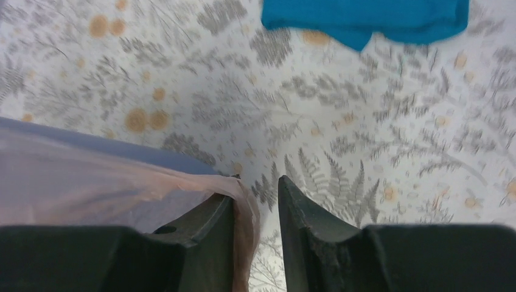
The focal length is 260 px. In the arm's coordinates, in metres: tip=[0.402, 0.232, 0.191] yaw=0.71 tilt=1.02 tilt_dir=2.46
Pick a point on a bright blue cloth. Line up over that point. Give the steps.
Bright blue cloth: pixel (412, 21)
Where the gripper would land: (302, 180)
Error right in the image ~ 0.127 m
Error up in the image ~ 0.172 m
Image right, in the arm's axes = (cos(yaw), sin(yaw)) = (cos(0.71), sin(0.71)) = (0.758, 0.652)
Image up, in the arm's axes = (-sin(yaw), cos(yaw)) = (-0.652, 0.758)
Move = error right * image right + error up * image up = 0.127 * (0.758, 0.652) + 0.172 * (-0.652, 0.758) = (-0.016, 0.213) m
Goal = tip + move = (0.402, 0.232) + (-0.016, 0.213) = (0.386, 0.445) m
Length of the move = sqrt((-0.016)**2 + 0.213**2) = 0.214 m
Lined up to begin with (within 0.02 m)? 0.214 >= 0.02, so no
